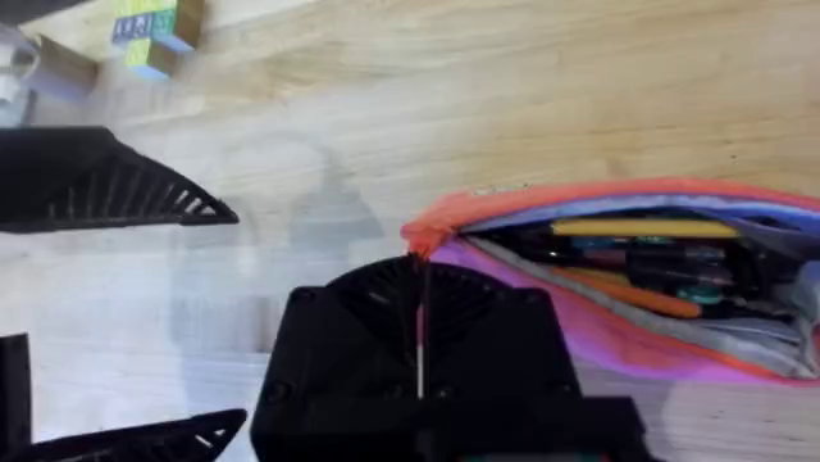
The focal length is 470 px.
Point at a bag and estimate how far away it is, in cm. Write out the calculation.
Position in the image: (645, 344)
Edges: (608, 368), (614, 183)
Size in pixels = sqrt((614 - 608)**2 + (368 - 183)**2) = 185 px
Actual size ~ 9.1 cm
Distance from the camera = focal length * actual size / size in pixels = 470 * 9.1 / 185 = 23.1 cm
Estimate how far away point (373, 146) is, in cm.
38.4
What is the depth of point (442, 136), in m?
0.363
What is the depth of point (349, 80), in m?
0.406
